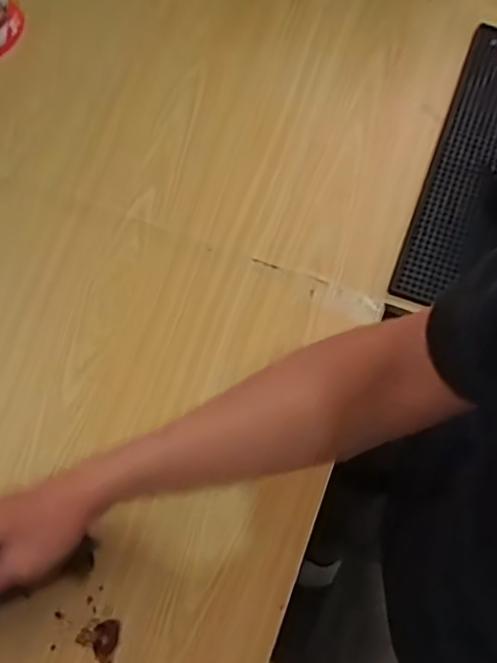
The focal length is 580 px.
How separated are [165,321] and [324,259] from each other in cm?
15.9

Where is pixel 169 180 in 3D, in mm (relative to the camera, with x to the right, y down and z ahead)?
(-83, -143, 597)

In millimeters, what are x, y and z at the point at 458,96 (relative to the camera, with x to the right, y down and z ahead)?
(197, -219, 651)

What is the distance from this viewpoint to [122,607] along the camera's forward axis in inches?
17.74

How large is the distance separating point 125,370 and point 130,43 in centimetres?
36.7

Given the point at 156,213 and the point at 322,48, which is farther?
the point at 322,48

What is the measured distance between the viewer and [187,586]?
46.0 centimetres

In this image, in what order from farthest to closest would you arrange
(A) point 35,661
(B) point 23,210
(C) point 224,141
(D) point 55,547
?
(C) point 224,141
(B) point 23,210
(A) point 35,661
(D) point 55,547

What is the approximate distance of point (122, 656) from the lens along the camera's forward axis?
0.438m

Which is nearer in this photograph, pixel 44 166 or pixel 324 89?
pixel 44 166

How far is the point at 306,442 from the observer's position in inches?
15.55

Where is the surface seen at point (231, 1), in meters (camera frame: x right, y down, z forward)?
(-0.027, -0.335, 0.676)

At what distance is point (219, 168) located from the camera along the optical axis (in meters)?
0.621

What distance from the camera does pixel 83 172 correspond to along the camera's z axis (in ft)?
1.885

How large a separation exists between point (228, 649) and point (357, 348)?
0.897ft

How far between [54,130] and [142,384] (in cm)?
27.6

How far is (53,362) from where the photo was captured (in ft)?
1.641

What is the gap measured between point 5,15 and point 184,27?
18.4cm

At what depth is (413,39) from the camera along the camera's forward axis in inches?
26.37

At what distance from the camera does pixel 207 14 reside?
2.204 feet

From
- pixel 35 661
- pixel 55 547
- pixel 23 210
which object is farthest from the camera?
pixel 23 210

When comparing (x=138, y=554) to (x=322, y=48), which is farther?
(x=322, y=48)

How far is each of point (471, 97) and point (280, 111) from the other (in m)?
0.182
